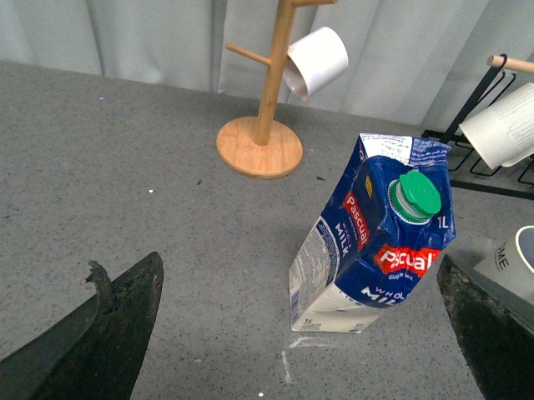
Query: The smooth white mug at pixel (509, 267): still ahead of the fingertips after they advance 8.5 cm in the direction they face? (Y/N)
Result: Y
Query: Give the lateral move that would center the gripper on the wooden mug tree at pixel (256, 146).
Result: Left: 2.3 cm
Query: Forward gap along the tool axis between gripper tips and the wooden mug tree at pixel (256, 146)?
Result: 39.3 cm
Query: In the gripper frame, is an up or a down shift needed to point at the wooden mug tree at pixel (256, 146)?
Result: Down
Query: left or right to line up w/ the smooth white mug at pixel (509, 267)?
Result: Right
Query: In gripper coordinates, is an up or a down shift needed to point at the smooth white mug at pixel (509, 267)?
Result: Down
